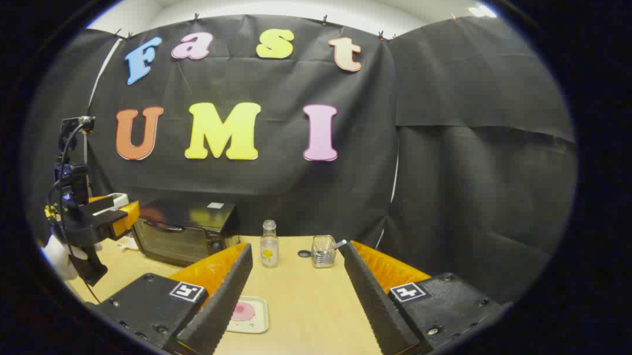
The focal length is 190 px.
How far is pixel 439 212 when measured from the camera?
0.697 meters

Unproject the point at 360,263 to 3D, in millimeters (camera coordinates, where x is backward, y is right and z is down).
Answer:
(-108, 30, 64)

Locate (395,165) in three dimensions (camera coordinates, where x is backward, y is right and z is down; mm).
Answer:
(-986, 450, -73)

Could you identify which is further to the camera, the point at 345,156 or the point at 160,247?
the point at 345,156

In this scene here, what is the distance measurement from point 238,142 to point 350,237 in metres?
0.808

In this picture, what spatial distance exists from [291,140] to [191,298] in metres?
0.817

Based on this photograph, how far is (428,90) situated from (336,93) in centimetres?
49.3

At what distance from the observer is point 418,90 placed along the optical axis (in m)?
0.784

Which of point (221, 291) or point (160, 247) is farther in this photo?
point (160, 247)

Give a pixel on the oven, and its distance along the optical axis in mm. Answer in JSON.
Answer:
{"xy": [185, 230], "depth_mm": 393}

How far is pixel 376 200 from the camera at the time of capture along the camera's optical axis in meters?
0.990

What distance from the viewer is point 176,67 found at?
577 mm

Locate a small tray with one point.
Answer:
[260, 320]

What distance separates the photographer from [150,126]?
599mm

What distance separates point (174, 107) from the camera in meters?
0.627

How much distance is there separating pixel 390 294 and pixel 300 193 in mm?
806

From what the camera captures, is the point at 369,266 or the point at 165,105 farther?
the point at 165,105

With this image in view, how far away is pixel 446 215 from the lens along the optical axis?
2.174 ft

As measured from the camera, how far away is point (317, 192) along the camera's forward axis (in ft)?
2.951
